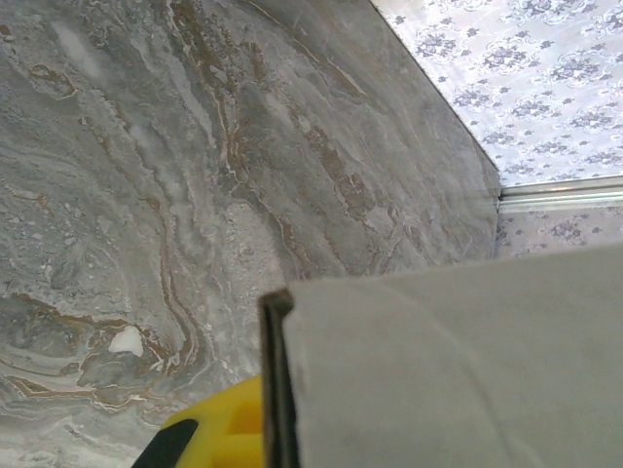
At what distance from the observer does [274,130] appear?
0.33m

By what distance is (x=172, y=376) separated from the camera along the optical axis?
263 millimetres

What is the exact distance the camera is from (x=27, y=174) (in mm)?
206

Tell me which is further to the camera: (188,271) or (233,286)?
(233,286)

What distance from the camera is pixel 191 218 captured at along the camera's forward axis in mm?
275

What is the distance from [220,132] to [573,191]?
70.3cm

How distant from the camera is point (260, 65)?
0.32m

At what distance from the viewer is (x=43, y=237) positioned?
0.692 ft

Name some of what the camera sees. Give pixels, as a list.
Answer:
- grey sheet [458,370]

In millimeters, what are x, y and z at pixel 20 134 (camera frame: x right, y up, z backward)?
(-160, 54, -205)

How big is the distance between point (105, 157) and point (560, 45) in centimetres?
49.8

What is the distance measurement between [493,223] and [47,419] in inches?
27.42

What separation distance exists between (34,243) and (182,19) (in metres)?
0.18

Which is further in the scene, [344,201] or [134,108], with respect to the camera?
[344,201]

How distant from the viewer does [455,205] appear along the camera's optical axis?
587 mm

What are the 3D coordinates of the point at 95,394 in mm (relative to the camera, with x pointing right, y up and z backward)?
(-133, -96, -228)

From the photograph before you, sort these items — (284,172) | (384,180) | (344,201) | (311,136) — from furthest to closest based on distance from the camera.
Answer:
(384,180)
(344,201)
(311,136)
(284,172)

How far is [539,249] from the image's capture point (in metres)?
0.74
